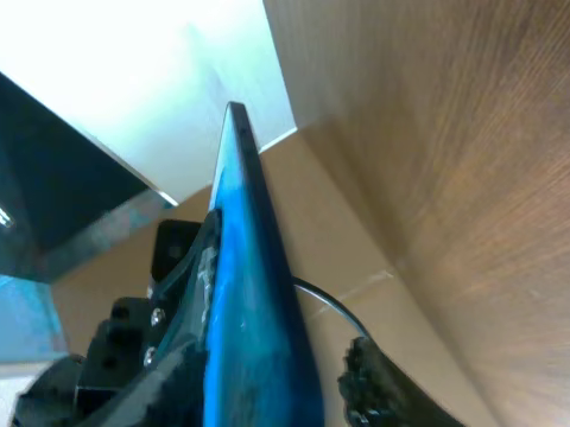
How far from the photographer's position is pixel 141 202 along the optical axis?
1.041m

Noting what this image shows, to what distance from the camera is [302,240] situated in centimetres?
87.9

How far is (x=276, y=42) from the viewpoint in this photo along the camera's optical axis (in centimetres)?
67.9

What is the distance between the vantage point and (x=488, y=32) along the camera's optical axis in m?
0.217

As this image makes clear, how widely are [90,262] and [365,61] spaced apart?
925mm

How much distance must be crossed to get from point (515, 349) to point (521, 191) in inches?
9.97

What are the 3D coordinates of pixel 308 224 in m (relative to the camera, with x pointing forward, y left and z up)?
(0.884, -0.053, -0.026)

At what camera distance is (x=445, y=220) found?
0.416 metres

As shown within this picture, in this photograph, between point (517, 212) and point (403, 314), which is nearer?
point (517, 212)

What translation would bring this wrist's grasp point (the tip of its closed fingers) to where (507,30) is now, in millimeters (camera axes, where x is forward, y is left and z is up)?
(109, -120, 132)

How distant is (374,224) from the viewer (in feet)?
2.481

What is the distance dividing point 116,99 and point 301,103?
0.339 metres

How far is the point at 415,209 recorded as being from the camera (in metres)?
0.488

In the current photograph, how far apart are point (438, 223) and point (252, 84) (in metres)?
0.487

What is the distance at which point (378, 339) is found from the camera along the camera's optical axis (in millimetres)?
785

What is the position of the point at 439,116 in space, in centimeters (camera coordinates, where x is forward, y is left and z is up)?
(31.3, -12.5, 7.8)

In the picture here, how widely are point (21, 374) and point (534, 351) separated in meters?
1.646

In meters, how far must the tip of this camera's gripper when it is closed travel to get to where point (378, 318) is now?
0.750

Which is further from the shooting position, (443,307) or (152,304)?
(443,307)

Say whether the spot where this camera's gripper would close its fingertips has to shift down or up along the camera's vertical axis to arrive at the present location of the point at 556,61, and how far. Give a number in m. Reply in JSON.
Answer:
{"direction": "up", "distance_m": 0.109}

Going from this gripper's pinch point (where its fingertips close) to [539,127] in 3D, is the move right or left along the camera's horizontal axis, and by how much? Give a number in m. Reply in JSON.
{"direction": "right", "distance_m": 0.147}

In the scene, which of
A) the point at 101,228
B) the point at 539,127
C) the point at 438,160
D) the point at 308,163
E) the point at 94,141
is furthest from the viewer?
the point at 101,228

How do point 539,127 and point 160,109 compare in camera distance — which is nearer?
point 539,127

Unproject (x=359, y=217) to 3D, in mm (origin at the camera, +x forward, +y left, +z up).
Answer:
(855, -164, -9)

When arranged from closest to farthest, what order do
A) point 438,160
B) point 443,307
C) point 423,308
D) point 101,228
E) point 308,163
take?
point 438,160, point 443,307, point 423,308, point 308,163, point 101,228

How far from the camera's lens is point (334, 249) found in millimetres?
855

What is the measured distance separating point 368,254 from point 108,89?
0.591 m
